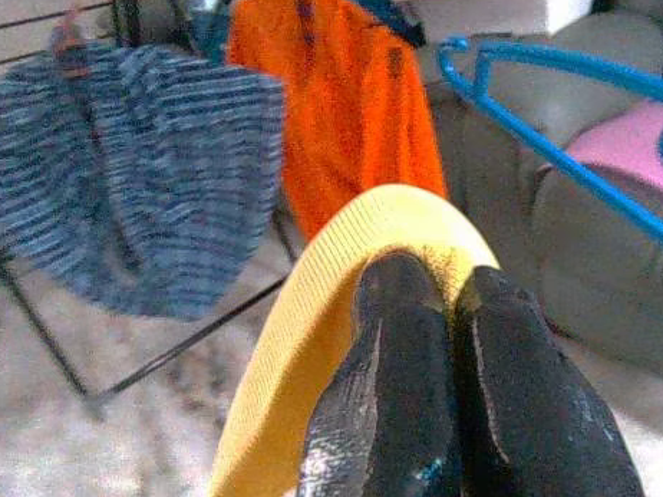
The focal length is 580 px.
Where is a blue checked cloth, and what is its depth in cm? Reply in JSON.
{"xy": [127, 177], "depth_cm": 65.5}
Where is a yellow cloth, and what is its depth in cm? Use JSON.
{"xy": [304, 339], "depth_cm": 11.1}
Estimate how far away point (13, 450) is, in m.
0.970
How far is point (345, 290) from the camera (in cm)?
10.5
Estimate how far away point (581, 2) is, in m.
1.238
